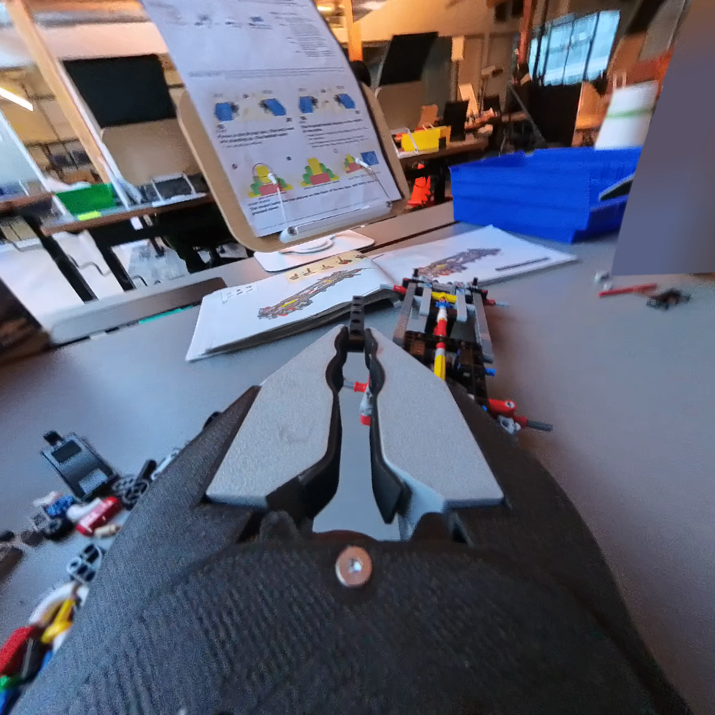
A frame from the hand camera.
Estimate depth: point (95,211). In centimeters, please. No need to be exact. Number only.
145

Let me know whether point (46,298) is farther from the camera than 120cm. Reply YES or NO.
YES

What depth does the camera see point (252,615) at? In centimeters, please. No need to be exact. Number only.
4

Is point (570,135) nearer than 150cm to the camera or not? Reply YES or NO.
NO

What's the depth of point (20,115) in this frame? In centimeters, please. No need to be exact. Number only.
453

